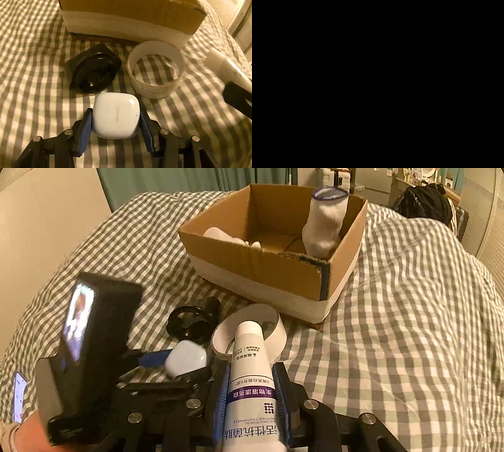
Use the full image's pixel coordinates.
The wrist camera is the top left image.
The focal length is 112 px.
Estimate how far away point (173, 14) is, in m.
0.110
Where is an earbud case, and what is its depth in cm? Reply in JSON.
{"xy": [116, 115], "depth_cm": 9.8}
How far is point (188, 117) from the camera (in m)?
0.103
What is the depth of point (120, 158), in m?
0.101
